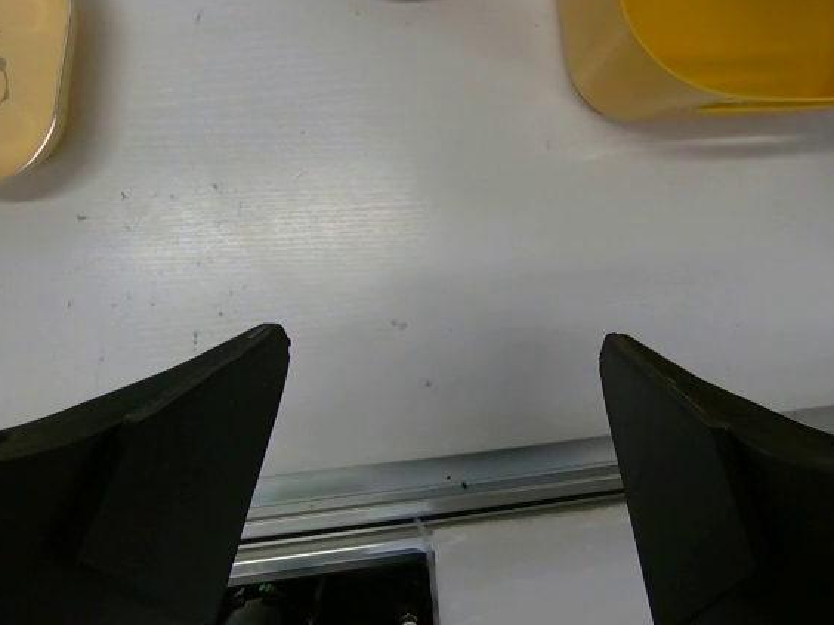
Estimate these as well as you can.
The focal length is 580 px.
Q: State the lateral offset of the yellow plate near (31, 12) with respect to the gripper tips.
A: left by 9.2 in
Q: How far ahead along the tool axis is the yellow plate near (31, 12) from the TCP?
A: around 9.0 in
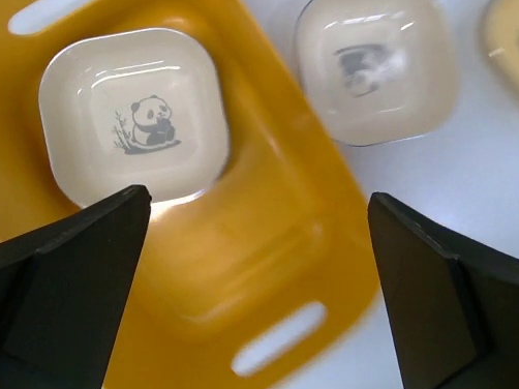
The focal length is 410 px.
Q: State the lateral offset of the cream plate near (131, 100) with respect to the gripper tips.
A: left by 4.5 in
Q: How far ahead along the tool axis is the yellow plate near (274, 241) from the TCP?
A: around 3.7 in
